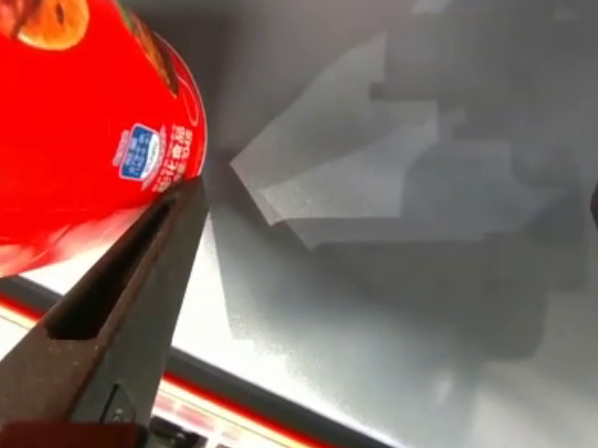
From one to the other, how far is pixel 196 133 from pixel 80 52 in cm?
5.5

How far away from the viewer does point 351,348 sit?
0.151m

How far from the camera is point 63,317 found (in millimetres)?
85

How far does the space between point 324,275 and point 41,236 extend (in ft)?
0.253

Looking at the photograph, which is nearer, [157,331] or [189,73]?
[157,331]

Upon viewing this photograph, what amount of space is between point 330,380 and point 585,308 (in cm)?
7.9

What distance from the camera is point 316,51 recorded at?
141 millimetres

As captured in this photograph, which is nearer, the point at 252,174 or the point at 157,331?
the point at 157,331

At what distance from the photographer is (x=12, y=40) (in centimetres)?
6.9

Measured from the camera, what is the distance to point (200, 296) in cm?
15.5

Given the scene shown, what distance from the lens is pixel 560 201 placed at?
0.439ft

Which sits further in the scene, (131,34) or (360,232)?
(360,232)

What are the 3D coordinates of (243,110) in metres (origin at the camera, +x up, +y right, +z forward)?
(0.033, -0.016, 0.147)

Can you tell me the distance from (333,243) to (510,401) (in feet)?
0.236

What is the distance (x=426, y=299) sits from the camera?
0.476ft

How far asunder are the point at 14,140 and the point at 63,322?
29mm

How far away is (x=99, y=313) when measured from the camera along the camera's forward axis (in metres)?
0.089

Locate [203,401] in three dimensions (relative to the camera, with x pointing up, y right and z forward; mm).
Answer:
(-54, -28, 156)

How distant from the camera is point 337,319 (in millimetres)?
150

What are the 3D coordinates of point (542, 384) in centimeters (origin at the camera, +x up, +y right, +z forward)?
(-4.8, 7.3, 14.3)
